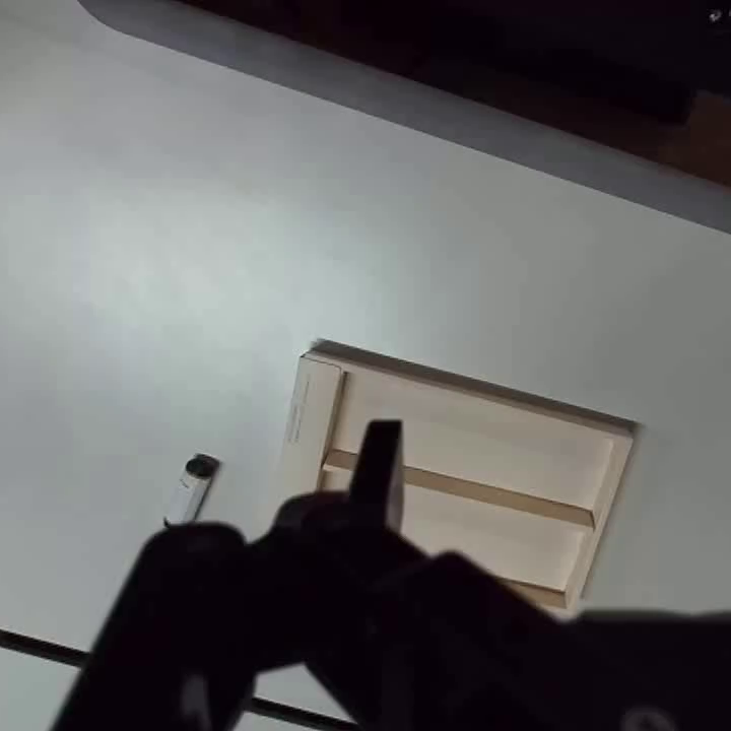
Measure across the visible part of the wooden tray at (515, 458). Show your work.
True span ≈ 29.2 cm
Edge pixels: (286, 433), (606, 519)
Span in pixels = sqrt((606 - 286)^2 + (519 - 433)^2) = 331 px
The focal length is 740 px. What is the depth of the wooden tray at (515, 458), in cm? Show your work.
Distance from the camera = focal length * true span / span in pixels = 740 * 29.2 / 331 = 65.3 cm
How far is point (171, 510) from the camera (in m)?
0.67
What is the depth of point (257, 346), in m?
0.63
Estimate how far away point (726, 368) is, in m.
0.64
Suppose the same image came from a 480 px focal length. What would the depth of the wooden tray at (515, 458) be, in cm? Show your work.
Distance from the camera = focal length * true span / span in pixels = 480 * 29.2 / 331 = 42.3 cm
